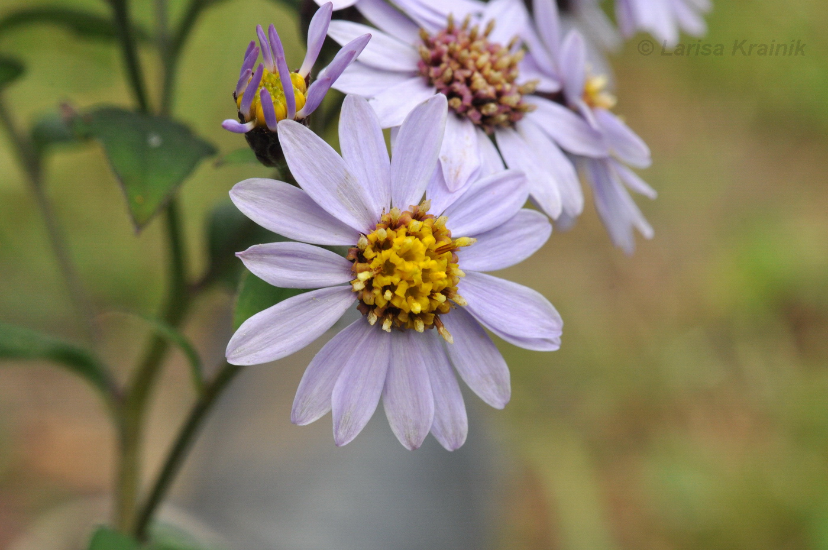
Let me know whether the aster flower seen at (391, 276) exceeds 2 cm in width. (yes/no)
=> Yes
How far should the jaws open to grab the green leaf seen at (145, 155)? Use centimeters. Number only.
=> 1.2
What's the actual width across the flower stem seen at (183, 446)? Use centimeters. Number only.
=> 0.2
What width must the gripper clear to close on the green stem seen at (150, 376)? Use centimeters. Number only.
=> 0.3
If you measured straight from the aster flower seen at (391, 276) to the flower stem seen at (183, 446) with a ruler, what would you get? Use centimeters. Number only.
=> 3.6
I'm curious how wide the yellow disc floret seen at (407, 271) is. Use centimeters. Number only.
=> 1.2
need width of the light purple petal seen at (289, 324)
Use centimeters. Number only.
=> 0.5
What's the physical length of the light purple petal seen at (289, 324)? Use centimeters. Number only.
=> 1.3
